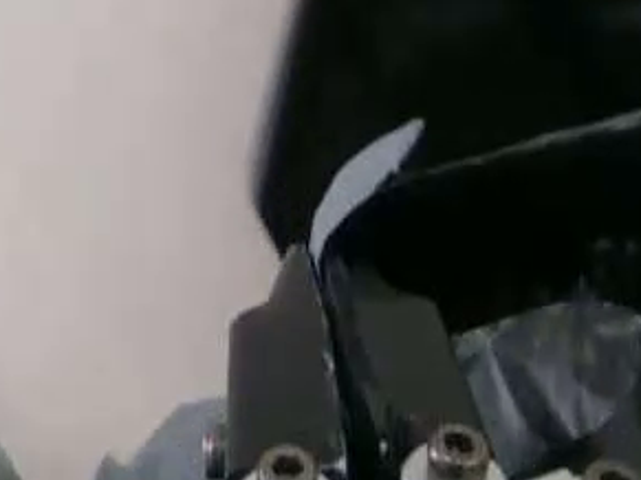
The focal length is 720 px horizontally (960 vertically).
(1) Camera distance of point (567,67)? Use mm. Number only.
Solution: 380
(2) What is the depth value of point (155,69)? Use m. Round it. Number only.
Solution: 0.52
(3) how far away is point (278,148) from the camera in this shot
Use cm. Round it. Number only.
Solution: 44
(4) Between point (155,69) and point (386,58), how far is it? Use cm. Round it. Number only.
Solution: 20
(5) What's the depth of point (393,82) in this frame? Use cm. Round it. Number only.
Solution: 41
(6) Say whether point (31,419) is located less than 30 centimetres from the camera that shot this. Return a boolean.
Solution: False
